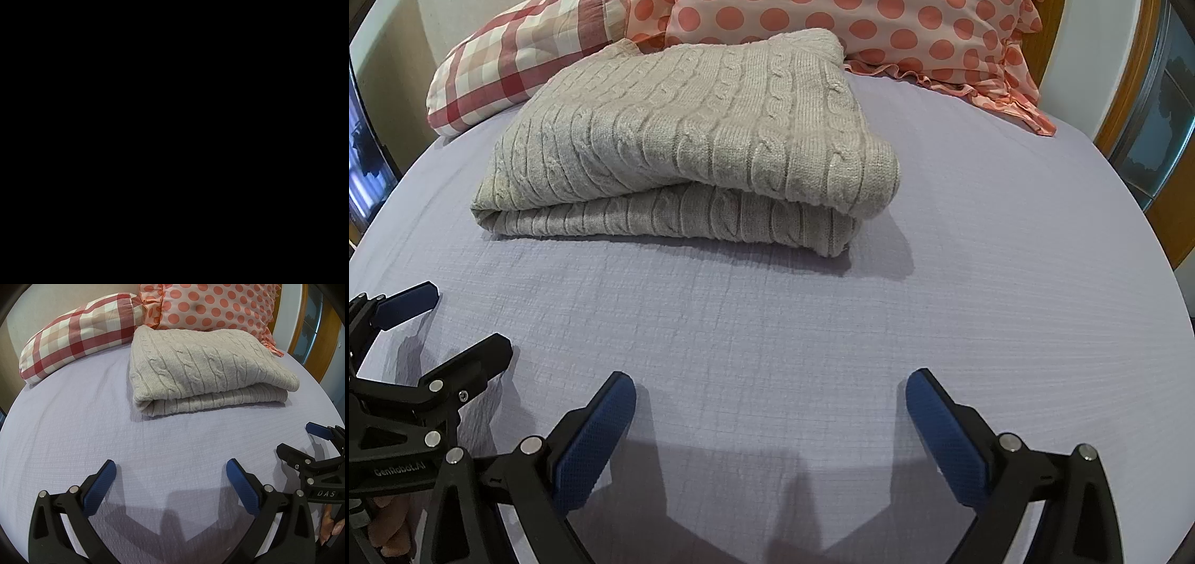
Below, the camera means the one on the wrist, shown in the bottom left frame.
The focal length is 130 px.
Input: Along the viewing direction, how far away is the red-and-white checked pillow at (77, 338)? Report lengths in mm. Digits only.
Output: 199
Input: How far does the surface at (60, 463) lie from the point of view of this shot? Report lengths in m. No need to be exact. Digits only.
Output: 0.11
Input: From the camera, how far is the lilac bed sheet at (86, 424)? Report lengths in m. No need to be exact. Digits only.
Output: 0.14
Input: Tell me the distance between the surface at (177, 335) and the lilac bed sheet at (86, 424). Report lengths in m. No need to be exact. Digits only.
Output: 0.18
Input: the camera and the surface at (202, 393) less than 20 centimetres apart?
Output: yep
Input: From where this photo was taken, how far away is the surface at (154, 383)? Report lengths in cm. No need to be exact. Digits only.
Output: 13
